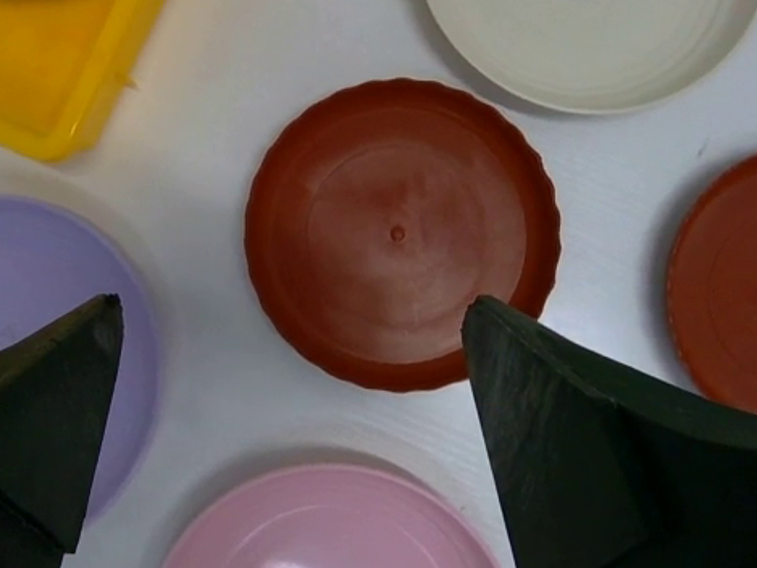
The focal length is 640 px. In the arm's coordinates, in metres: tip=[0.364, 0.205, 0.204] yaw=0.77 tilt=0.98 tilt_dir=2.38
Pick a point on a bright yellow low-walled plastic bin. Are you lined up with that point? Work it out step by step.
Bright yellow low-walled plastic bin: at (28, 70)
Going straight down, the gripper lands at: (319, 302)
Gap right in the image ≈ -0.176 m
Gap up in the image ≈ 0.142 m
Image right, in the arm's axes = (cos(yaw), sin(yaw)) = (cos(0.77), sin(0.77)) = (0.718, 0.696)
Image up, in the arm's axes = (-sin(yaw), cos(yaw)) = (-0.696, 0.718)
Move = gap right · image right + gap up · image up = -0.176 · (0.718, 0.696) + 0.142 · (-0.696, 0.718) = (-0.225, -0.021) m
New position = tip + move = (0.364, 0.205) + (-0.225, -0.021) = (0.139, 0.184) m
Length of the move = √((-0.225)² + (-0.021)²) = 0.226 m
Lined up (within 0.02 m)? 0.226 ≥ 0.02, so no
